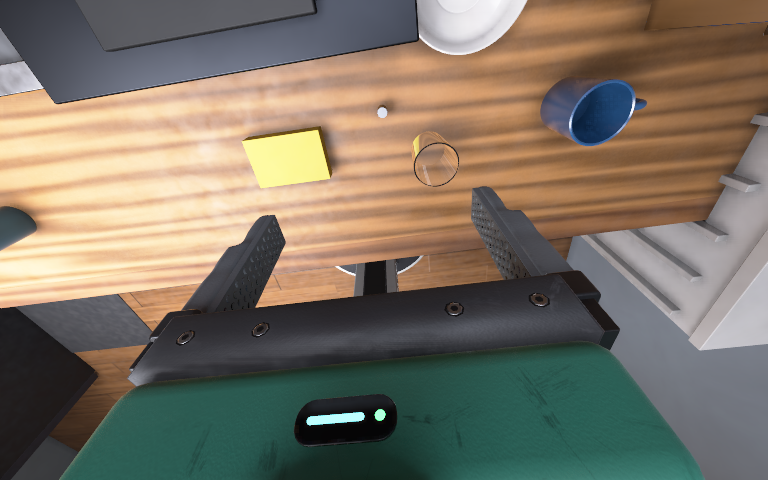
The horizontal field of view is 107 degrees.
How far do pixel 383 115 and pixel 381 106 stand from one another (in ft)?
0.052

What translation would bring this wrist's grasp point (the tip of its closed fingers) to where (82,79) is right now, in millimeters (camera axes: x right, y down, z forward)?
(-263, -129, 89)

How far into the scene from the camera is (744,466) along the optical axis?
3.073 feet

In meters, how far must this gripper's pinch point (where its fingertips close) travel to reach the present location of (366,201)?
0.410

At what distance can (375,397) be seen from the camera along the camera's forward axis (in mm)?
55

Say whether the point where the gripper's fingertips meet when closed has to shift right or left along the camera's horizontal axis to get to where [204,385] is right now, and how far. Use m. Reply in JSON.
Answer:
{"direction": "left", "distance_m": 0.034}

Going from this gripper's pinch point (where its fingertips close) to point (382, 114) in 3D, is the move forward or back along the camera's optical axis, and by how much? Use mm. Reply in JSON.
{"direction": "forward", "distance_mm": 288}

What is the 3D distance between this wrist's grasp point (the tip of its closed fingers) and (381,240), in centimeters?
45.7

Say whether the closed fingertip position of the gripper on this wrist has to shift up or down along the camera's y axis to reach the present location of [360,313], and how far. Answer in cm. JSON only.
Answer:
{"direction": "down", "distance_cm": 3.3}

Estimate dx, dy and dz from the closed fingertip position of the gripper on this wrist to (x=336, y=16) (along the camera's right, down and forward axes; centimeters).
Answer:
(-3.3, -16.9, 6.8)

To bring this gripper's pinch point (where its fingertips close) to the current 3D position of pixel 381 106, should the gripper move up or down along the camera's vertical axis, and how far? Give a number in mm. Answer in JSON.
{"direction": "up", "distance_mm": 200}

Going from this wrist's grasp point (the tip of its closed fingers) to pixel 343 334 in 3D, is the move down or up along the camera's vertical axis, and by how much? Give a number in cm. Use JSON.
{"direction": "down", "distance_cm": 3.7}

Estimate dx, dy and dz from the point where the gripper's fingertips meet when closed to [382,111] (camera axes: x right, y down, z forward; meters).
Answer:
(0.003, -0.190, 0.286)

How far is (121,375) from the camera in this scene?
2435 mm

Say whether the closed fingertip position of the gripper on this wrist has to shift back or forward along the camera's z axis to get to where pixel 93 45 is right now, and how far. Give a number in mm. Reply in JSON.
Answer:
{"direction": "forward", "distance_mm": 76}

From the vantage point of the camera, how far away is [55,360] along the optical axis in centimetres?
212.9

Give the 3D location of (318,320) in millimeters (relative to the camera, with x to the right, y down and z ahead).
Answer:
(-17, 21, 74)

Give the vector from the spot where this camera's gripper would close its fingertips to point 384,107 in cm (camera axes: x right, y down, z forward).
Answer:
(0.6, -19.7, 28.8)
